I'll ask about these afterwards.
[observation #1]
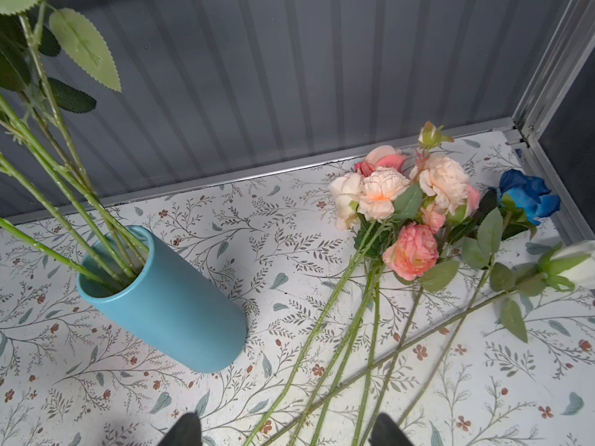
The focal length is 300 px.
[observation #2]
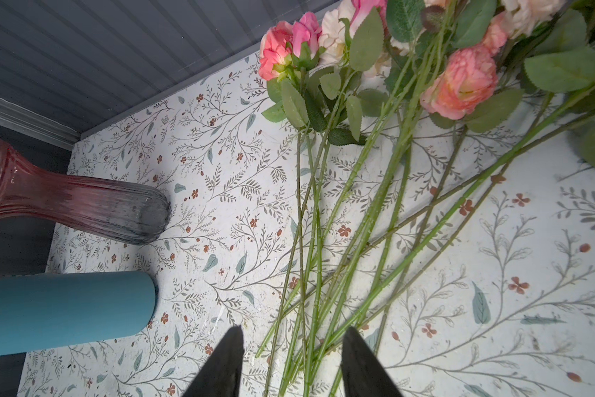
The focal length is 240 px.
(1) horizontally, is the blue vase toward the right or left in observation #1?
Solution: left
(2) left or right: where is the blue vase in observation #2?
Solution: left
